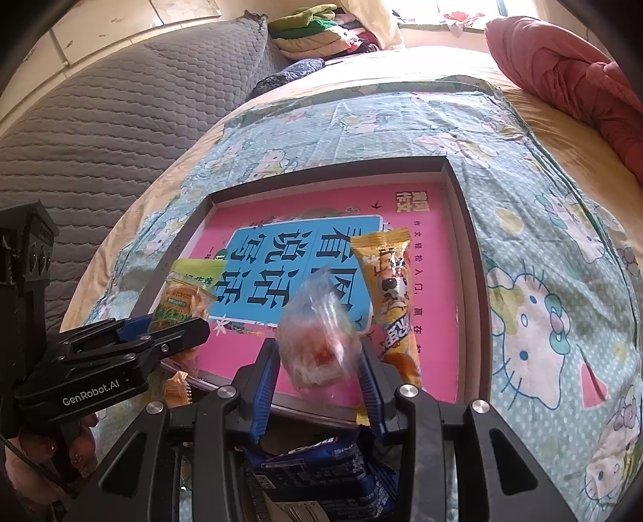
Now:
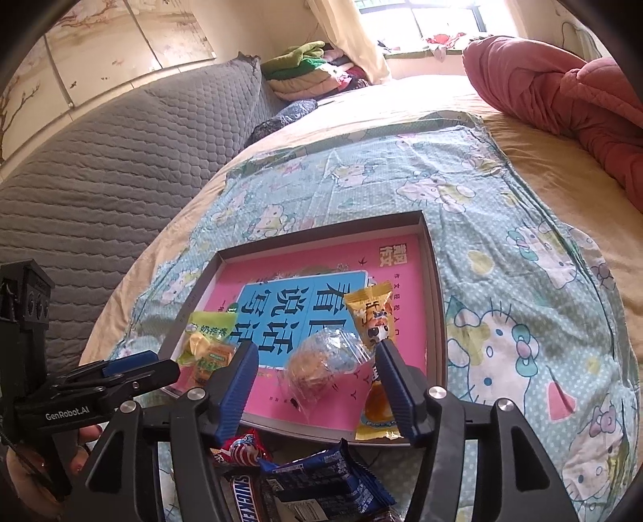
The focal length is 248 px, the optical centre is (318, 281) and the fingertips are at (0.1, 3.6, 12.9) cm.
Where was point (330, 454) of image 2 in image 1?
[342, 447]
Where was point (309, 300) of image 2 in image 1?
[311, 245]
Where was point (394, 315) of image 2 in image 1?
[416, 266]
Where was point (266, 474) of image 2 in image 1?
[253, 468]
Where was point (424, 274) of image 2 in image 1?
[449, 224]
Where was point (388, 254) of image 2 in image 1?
[405, 200]
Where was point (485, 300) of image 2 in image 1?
[517, 261]
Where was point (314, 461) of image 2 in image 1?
[320, 456]
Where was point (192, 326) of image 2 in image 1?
[174, 275]
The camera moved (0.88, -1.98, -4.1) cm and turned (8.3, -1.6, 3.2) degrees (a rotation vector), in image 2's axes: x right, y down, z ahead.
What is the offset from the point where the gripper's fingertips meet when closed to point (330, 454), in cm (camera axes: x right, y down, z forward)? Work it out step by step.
Same point in image 1: (342, 447)
Lens distortion: too large to triangulate
Depth by eye ≈ 11.1 cm
Right of the camera ≈ 0.6 cm
Down from the camera ≈ 9.5 cm
Offset = (right, down, depth) − fingertips = (0.6, 9.5, 11.1) − (0.1, 3.6, 12.9) = (0.5, 5.9, -1.8) cm
Would the fingertips close on that exact spot? no
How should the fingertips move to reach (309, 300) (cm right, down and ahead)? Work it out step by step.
Same point in image 1: (311, 245)
Lens distortion: small
Without the rotation = (311, 245) rotated by (-8.3, 1.6, -3.2) degrees = (317, 281)
Disparity in y = 281 − 300 = -19 px
Pixels from centre = 281 − 281 = 0 px
Depth = (focal length × move down − pixels from centre × move ahead) / disparity = (248 × (-1.98) − 0 × (-4.1)) / (-19) = (-491.04 − 0) / (-19) = -491.04 / (-19) = 25.8 cm
Right of the camera = (x − centre x) × depth / focal length = (309 − 318) × 25.8 / 248 = -0.9 cm
Down from the camera = (y − centre y) × depth / focal length = (300 − 281) × 25.8 / 248 = 2.0 cm
Offset = (right, down, depth) − fingertips = (-0.9, 2.0, 25.8) − (0.1, 3.6, 12.9) = (-1.0, -1.6, 12.9) cm
Would the fingertips close on that exact spot? no
